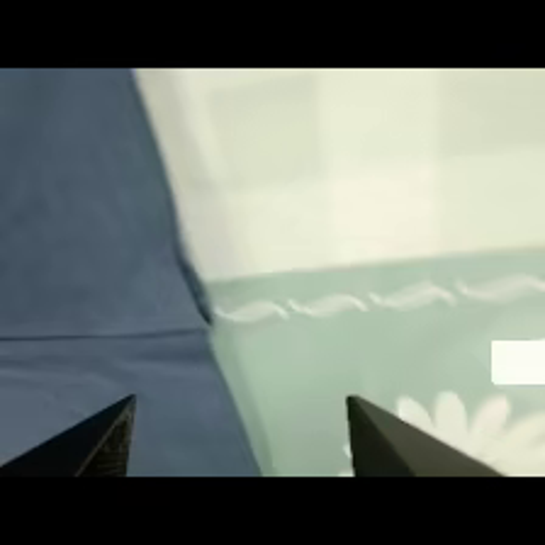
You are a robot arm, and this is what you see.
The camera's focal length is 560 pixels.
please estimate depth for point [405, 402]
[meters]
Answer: 0.289m from the camera.
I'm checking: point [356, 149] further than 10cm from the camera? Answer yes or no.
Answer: Yes.
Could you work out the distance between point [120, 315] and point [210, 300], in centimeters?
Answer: My estimate is 5.3cm.
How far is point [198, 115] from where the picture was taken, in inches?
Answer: 9.0in.
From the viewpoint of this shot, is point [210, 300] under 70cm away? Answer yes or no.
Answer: Yes.
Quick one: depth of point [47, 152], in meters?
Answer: The camera is 0.254m from point [47, 152].
